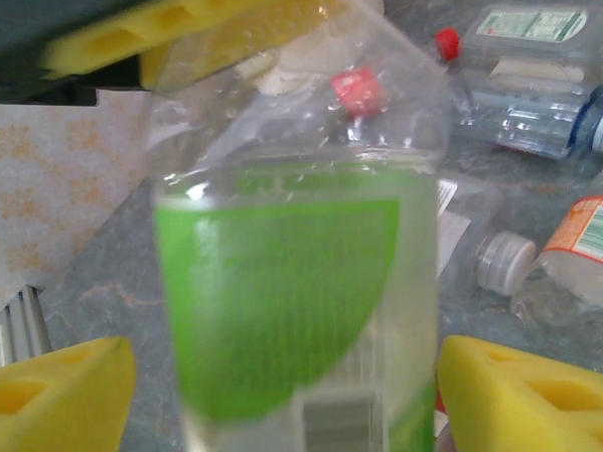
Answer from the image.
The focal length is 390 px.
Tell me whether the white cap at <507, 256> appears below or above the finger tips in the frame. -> above
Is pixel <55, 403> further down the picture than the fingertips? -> yes
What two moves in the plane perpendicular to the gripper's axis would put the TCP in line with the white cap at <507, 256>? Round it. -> right 14 centimeters and down 6 centimeters
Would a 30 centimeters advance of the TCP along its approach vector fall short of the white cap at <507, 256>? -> no
